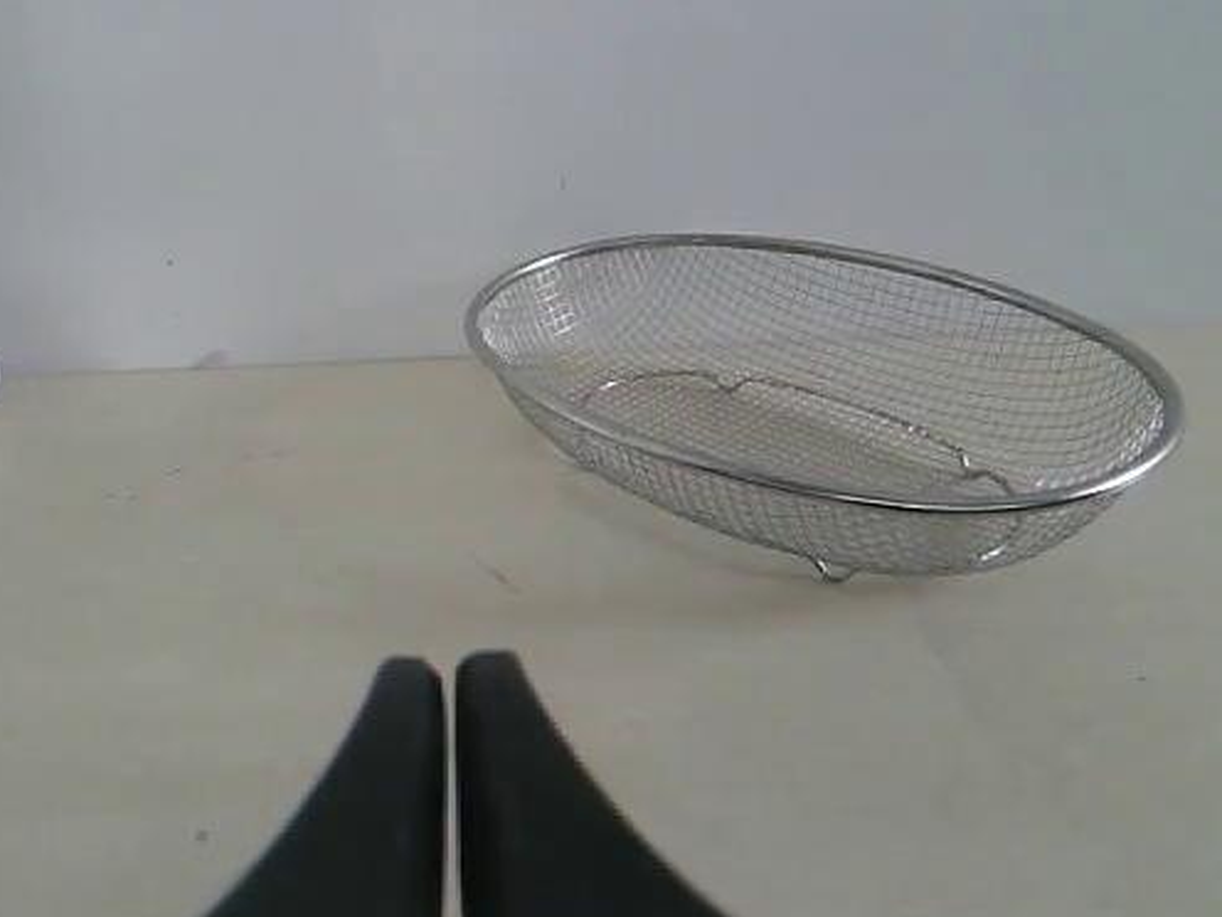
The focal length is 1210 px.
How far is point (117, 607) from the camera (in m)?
0.513
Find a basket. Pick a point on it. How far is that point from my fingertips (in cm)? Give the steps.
Where the fingertips would meet: pixel (446, 735), depth: about 12.0 cm
Basket: pixel (853, 410), depth: about 62.3 cm
Forward = object depth - fingertip depth = 62.3 - 12.0 = 50.3 cm
Right of the fingertips: about 20.6 cm
Down from the fingertips: about -3.3 cm
Total distance = sqrt(forward^2 + right^2 + down^2) = sqrt(50.3^2 + 20.6^2 + (-3.3)^2) = 54.5 cm
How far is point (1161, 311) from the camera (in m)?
0.683
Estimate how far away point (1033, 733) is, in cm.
41.1
